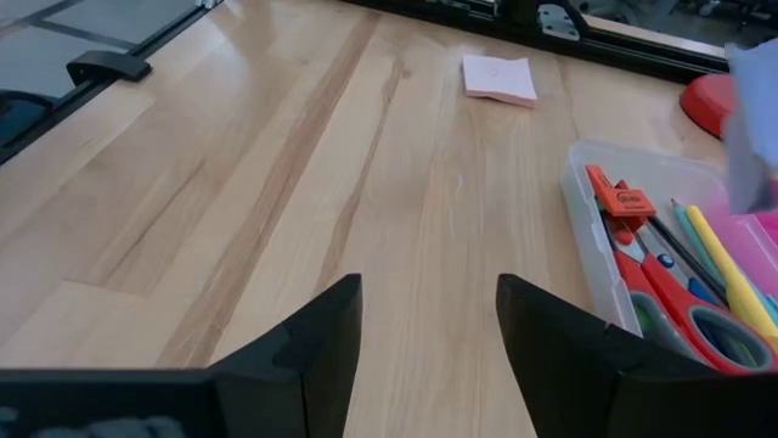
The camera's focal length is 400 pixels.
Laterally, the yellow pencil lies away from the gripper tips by 8.4 in to the right.
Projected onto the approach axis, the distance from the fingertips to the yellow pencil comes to 4.5 in.
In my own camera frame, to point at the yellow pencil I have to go down.
